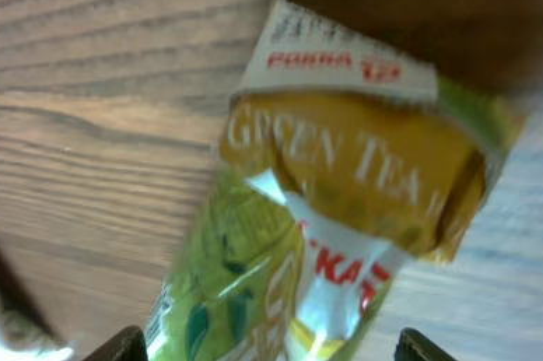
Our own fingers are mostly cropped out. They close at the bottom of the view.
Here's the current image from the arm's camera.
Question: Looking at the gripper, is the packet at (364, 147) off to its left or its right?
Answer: right

